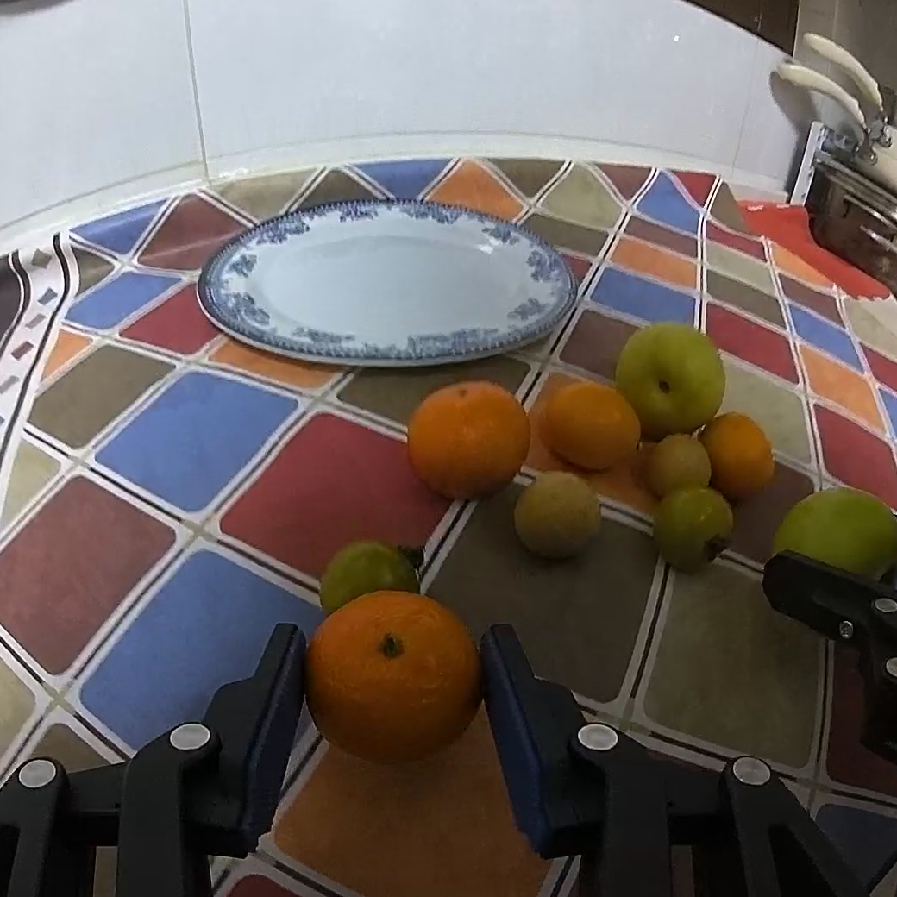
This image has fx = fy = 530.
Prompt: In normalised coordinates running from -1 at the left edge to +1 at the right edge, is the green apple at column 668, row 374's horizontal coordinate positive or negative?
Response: Positive.

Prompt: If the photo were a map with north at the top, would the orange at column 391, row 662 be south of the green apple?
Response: Yes.

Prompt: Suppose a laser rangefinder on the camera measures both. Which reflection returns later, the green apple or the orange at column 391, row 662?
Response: The green apple.

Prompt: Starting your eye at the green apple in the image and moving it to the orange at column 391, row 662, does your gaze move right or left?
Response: Left.

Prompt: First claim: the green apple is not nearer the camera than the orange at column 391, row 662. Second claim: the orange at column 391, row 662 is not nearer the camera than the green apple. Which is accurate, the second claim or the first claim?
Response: The first claim.

